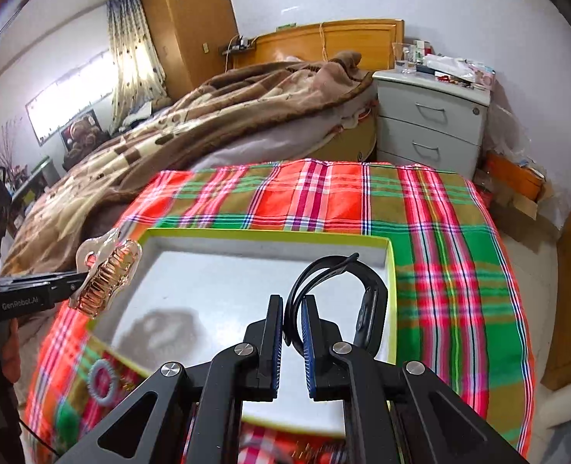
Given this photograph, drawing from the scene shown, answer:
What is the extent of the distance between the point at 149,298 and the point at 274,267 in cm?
14.6

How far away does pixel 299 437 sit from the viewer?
117 mm

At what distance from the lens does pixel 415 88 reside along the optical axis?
1.874 ft

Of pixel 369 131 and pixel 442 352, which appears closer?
pixel 442 352

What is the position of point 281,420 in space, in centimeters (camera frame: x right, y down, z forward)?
(-0.3, 13.0, 12.6)

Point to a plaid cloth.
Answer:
[425, 231]

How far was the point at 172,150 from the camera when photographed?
522 millimetres

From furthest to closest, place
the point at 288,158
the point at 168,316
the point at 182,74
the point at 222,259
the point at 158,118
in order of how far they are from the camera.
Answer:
the point at 182,74
the point at 158,118
the point at 288,158
the point at 222,259
the point at 168,316

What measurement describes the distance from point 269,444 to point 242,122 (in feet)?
2.105

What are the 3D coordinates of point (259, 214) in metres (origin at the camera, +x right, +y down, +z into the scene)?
(-0.031, -0.022, 0.284)

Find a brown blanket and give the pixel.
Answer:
(222, 108)

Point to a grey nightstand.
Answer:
[430,119]

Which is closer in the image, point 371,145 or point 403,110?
point 403,110

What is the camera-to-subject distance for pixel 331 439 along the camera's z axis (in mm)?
113

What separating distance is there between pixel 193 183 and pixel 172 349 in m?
0.279

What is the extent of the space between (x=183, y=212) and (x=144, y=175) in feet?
0.913

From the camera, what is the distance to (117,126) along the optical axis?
173.6cm

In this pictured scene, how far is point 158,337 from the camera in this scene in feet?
0.613

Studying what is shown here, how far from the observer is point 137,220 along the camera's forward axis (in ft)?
1.113

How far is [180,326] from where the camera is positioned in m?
0.194
